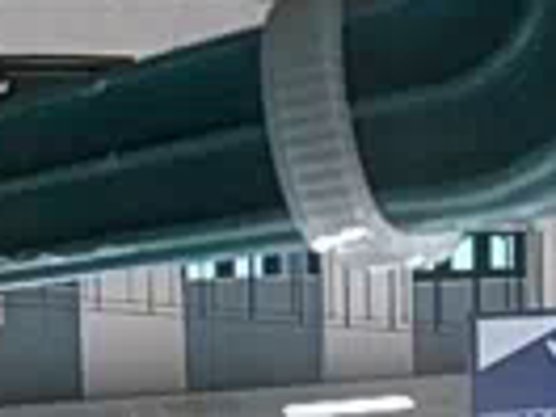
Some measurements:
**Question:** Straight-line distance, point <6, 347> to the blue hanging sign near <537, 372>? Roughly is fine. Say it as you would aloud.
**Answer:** Fifteen feet.

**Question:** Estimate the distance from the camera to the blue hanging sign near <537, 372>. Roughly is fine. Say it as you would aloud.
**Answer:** Twelve feet.

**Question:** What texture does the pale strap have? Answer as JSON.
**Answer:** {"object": "pale strap", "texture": "ridged"}

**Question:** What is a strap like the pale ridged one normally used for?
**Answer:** It is normally used to fasten or bundle things together.

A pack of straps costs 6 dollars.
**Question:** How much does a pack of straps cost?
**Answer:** 6 dollars

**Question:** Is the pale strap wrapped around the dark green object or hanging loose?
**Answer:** The strap is wrapped around the dark green object.

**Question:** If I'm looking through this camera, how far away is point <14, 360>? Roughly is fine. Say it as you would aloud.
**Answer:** Twenty-three feet.

